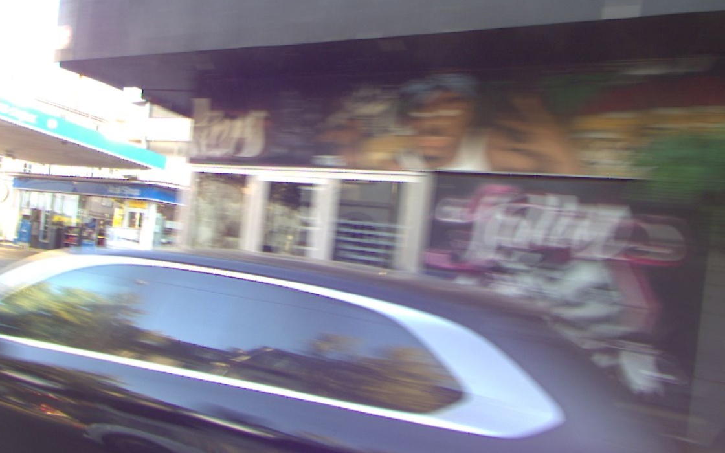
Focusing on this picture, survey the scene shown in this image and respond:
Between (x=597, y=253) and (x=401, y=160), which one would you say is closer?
(x=597, y=253)

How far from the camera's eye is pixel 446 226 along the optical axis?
6867mm

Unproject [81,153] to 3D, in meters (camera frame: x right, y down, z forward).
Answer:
(-10.63, -2.68, 23.16)

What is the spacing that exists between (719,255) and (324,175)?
4.02 meters

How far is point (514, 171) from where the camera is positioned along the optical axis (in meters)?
6.76

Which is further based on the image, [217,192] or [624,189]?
[217,192]

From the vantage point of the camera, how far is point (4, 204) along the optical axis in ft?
120

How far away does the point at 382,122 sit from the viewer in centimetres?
738

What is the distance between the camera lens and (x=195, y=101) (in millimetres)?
8633

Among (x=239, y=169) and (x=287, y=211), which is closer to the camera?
(x=239, y=169)

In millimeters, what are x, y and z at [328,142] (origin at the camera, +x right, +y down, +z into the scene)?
(-428, -961, 7723)

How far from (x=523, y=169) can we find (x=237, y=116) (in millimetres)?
3679

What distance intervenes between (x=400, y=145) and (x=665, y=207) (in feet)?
8.78

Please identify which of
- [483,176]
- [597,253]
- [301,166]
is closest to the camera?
[597,253]

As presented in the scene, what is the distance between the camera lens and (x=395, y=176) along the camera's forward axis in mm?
7325

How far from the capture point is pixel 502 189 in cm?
672

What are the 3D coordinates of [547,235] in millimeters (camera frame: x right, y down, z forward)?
(1759, 89, 6490)

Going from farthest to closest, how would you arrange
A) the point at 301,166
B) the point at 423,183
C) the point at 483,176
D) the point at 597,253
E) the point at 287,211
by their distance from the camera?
1. the point at 287,211
2. the point at 301,166
3. the point at 423,183
4. the point at 483,176
5. the point at 597,253

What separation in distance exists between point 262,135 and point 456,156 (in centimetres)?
253

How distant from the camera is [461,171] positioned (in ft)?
22.5

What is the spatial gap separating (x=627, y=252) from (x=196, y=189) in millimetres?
5274

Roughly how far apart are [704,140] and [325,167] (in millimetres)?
3791

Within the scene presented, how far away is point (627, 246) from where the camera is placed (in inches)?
243
